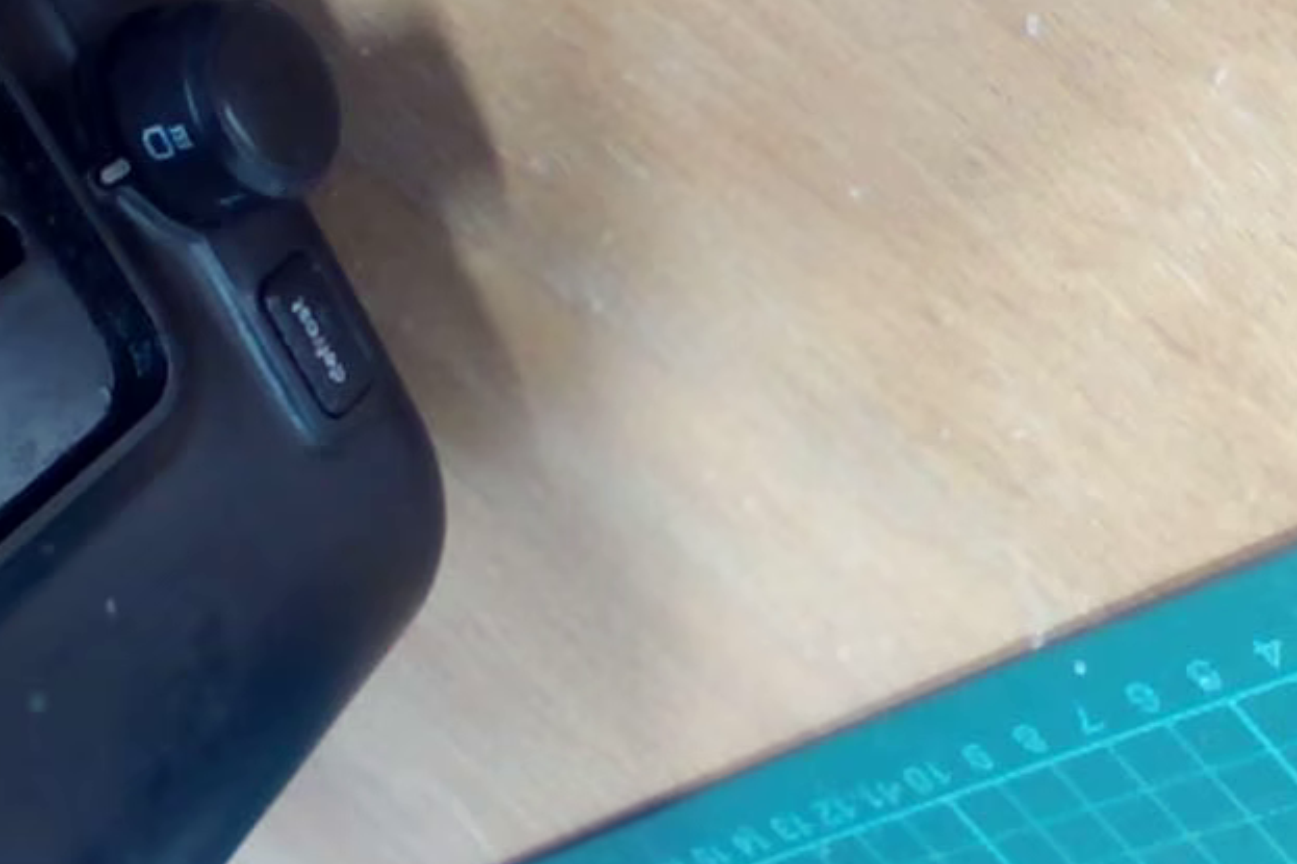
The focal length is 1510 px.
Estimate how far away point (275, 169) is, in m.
0.272
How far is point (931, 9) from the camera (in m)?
0.277
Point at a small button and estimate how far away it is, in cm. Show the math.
Position in the image: (307, 311)
Edges: (280, 267), (359, 399)
Size in the image = √((359 − 280)² + (399 − 267)²) = 154 px
Physical size ≈ 3.1 cm
Depth = focal length × physical size ÷ size in the image = 1510 × 3.1 ÷ 154 = 30.4 cm
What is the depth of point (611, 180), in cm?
32.3
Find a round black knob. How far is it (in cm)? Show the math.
Position in the image: (223, 92)
Edges: (117, 134), (329, 75)
Size in the image = √((329 − 117)² + (134 − 75)²) = 220 px
Physical size ≈ 4.0 cm
Depth = focal length × physical size ÷ size in the image = 1510 × 4.0 ÷ 220 = 27.5 cm
